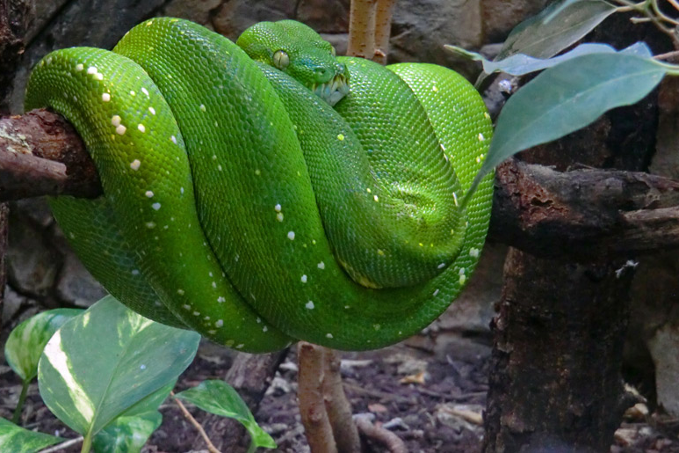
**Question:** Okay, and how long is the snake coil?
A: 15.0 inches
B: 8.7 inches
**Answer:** B

